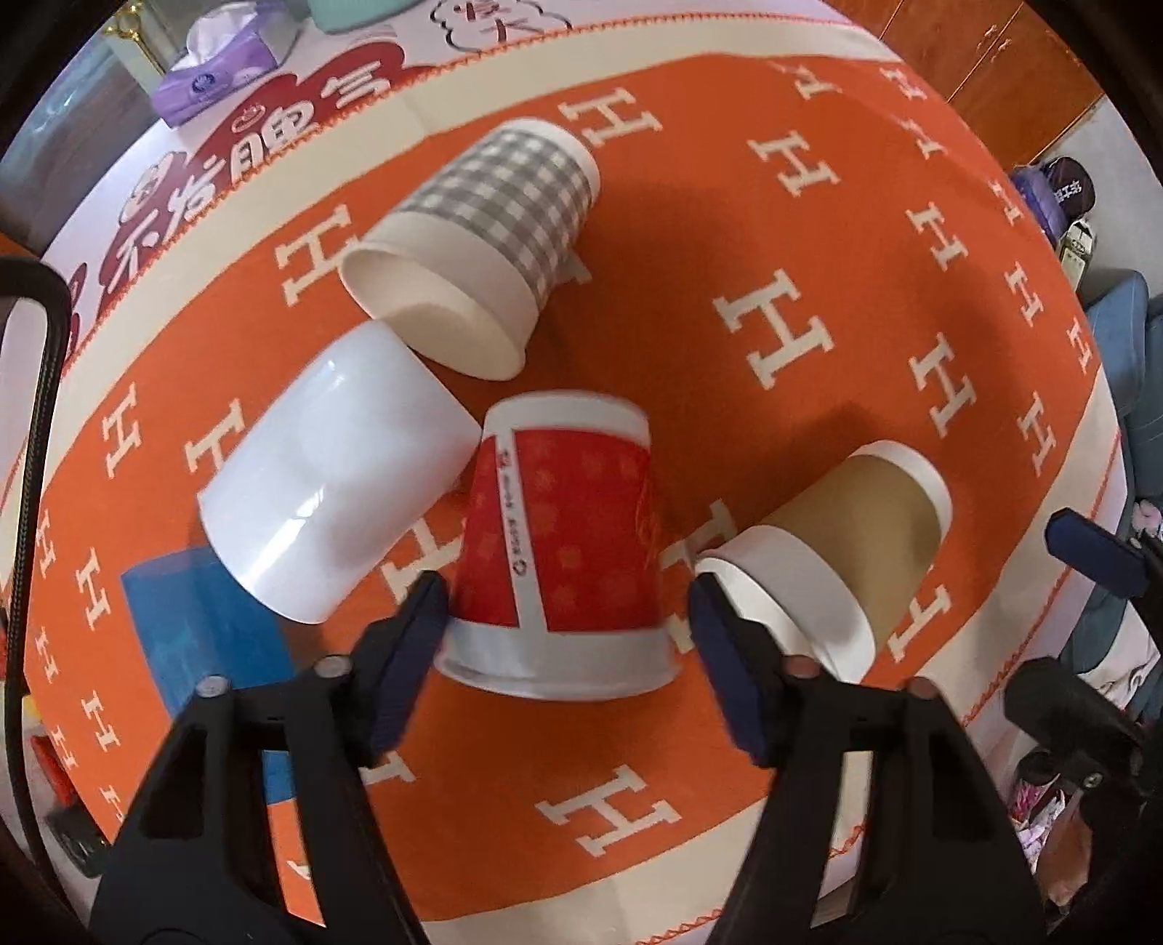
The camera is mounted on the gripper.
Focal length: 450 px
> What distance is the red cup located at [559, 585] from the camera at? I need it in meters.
around 0.106 meters
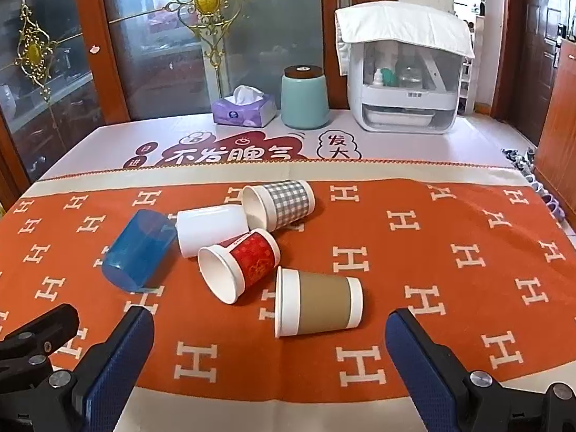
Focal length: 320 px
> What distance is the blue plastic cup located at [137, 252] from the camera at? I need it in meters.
around 0.394 meters
